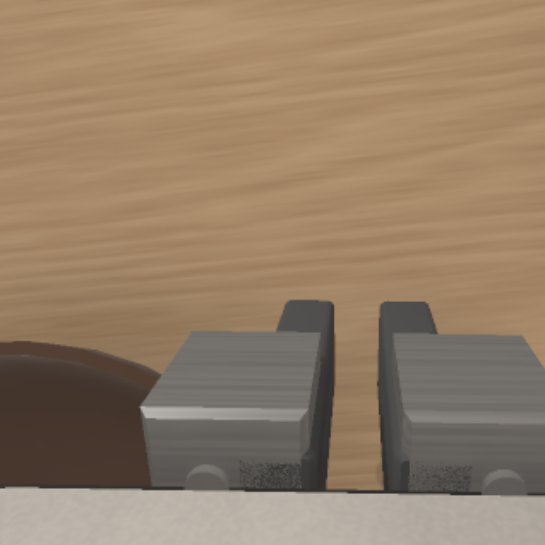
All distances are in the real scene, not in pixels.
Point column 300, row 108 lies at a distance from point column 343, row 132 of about 0.5 inches.
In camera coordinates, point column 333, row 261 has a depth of 5.2 inches.
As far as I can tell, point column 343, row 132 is 5.0 inches from the camera.
